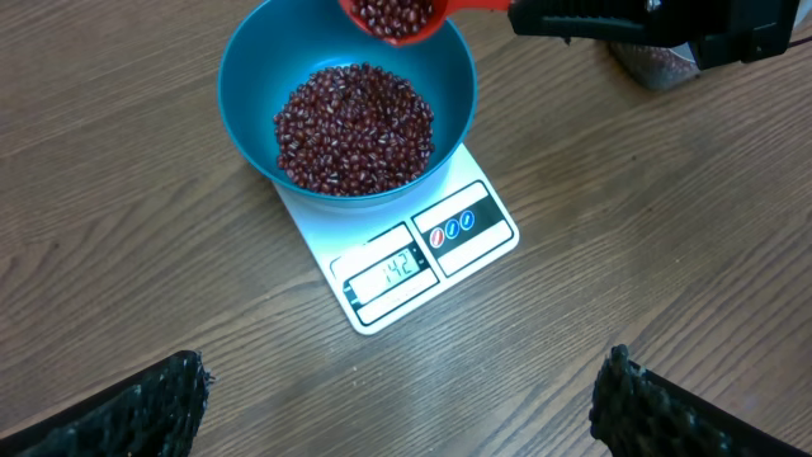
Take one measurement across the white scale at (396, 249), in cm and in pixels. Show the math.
True span ≈ 15.2 cm
Opposite edges: (319, 264), (482, 171)
Span in pixels = √((482 − 319)² + (264 − 171)²) = 188 px
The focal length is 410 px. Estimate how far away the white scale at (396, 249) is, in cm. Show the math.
Depth = focal length × true span ÷ span in pixels = 410 × 15.2 ÷ 188 = 33.1 cm
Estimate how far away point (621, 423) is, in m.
0.09
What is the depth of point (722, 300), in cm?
34.5
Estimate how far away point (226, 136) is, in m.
0.36
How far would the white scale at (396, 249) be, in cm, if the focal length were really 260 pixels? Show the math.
Depth = focal length × true span ÷ span in pixels = 260 × 15.2 ÷ 188 = 21.0 cm
